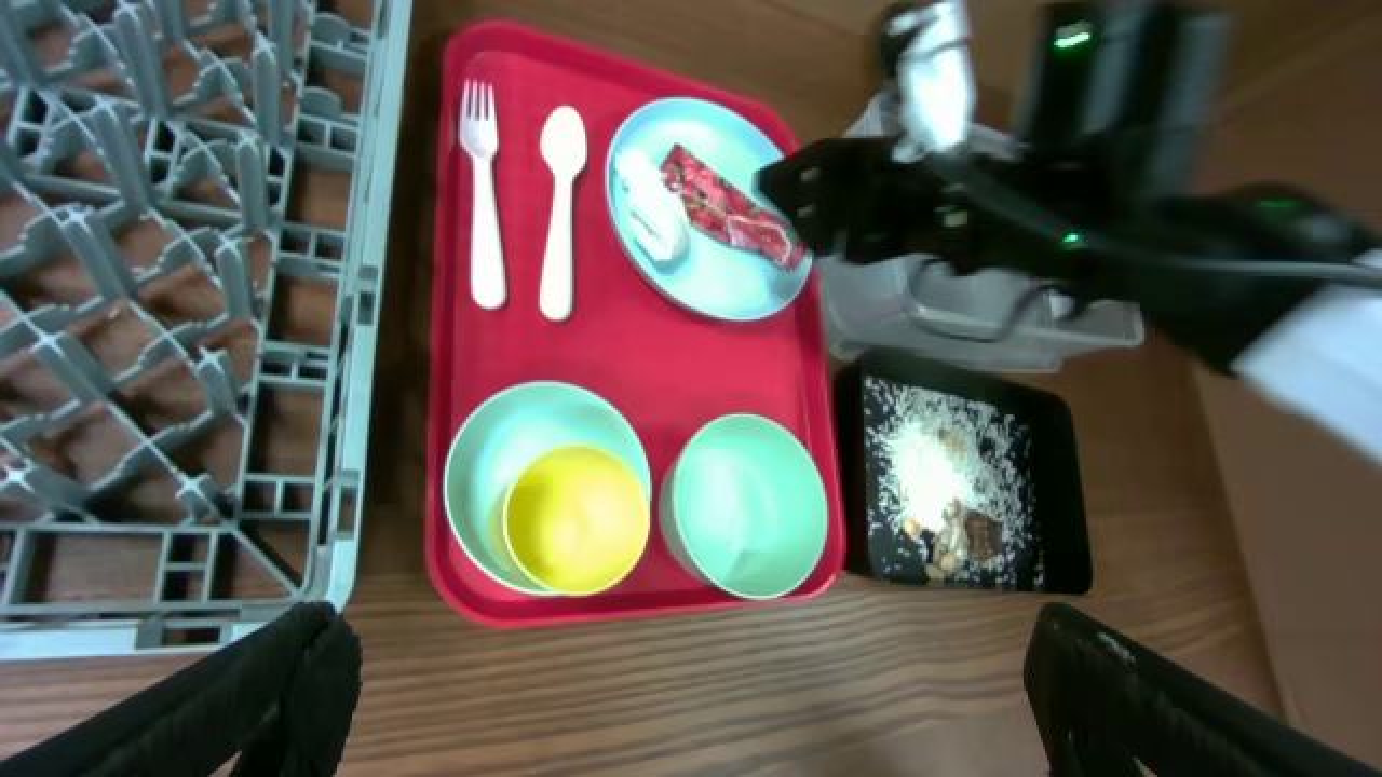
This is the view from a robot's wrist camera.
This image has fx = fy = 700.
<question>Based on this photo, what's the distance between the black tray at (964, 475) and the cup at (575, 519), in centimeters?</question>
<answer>39.4</answer>
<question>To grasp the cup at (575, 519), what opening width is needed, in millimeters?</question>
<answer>72</answer>
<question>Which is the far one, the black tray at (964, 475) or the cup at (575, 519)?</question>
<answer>black tray</answer>
